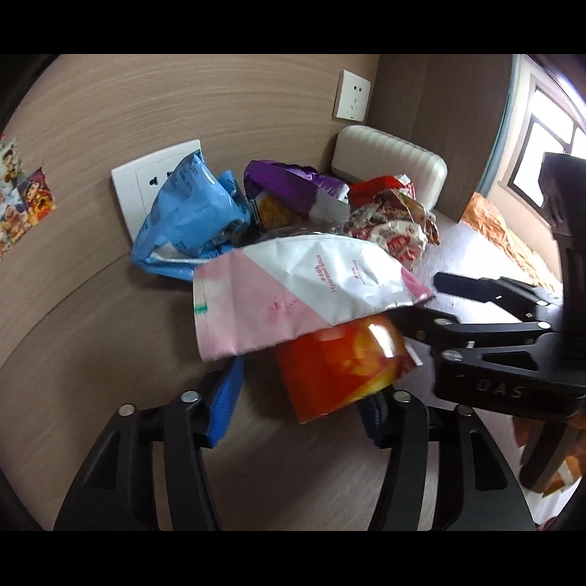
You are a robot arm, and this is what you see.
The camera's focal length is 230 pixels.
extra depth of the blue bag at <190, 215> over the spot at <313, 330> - 27 mm
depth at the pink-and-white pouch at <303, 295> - 93 mm
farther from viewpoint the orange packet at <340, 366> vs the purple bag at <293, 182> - the purple bag
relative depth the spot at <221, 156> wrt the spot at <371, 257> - 74 mm
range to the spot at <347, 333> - 92 mm
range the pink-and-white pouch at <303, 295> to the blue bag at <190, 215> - 84 mm
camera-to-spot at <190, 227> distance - 119 mm
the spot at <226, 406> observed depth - 83 mm
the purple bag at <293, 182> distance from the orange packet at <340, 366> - 101 mm
